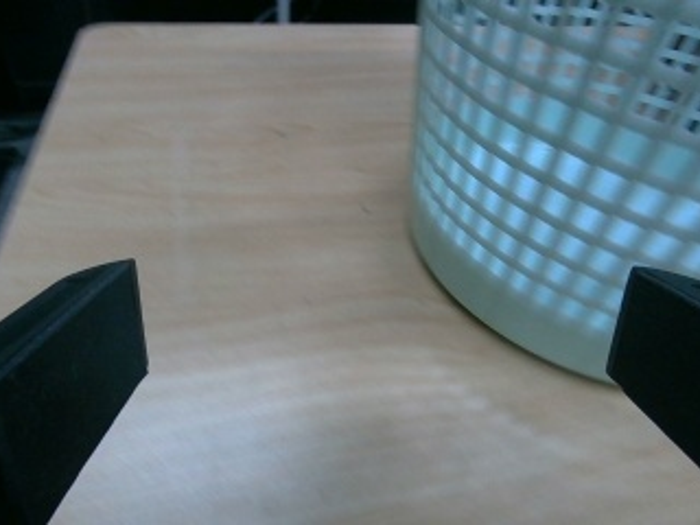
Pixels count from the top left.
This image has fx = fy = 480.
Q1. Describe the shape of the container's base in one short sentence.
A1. It has a rounded, curved base.

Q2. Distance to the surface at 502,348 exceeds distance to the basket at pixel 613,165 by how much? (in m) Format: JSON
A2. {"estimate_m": 0.065}

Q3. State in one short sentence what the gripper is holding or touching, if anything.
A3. The gripper doesn't appear to be holding anything.

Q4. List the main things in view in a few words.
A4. Pale green plastic basket, wooden tabletop, black gripper fingers

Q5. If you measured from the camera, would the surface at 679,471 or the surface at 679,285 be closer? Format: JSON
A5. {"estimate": "surface at 679,285"}

